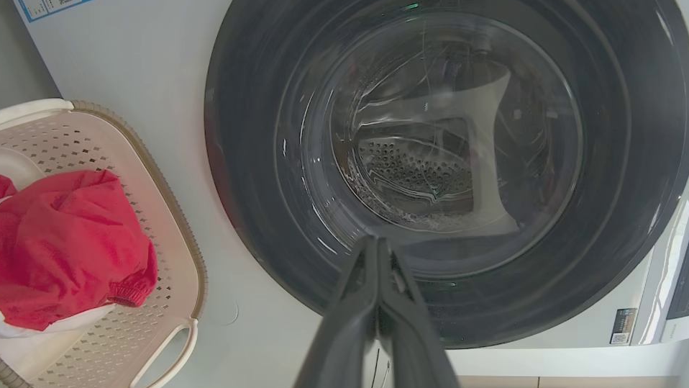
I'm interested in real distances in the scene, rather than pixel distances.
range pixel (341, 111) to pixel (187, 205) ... 22.3 centimeters
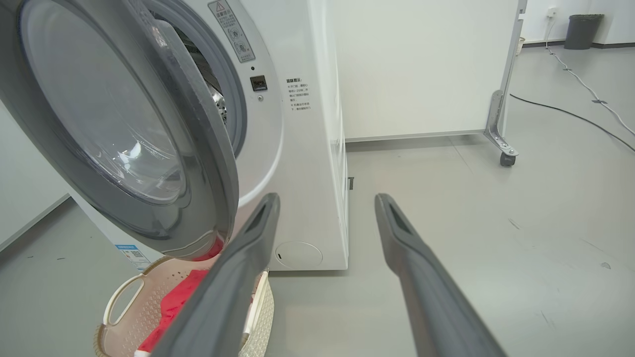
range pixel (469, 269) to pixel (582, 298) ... 20.6 centimeters
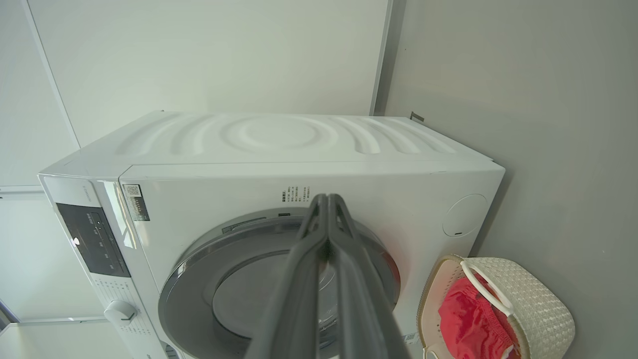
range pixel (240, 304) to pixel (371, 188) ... 37.6 centimeters
